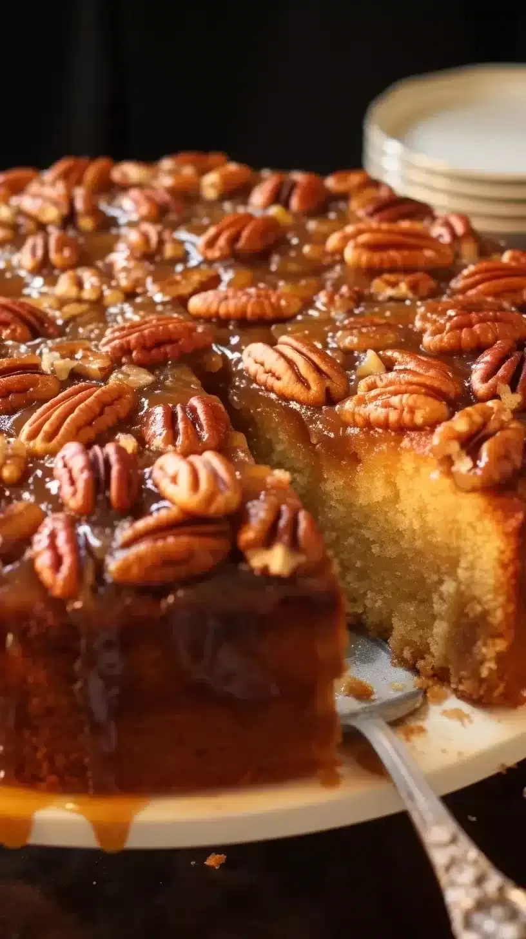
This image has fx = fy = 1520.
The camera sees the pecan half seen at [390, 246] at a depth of 0.401 metres.
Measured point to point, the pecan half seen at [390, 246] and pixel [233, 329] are 0.053 metres apart.
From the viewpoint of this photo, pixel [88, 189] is 0.444 metres away.
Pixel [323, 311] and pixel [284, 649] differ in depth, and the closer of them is pixel [284, 649].
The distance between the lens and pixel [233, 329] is 0.378 metres.
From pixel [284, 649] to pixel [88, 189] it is 0.187 metres.
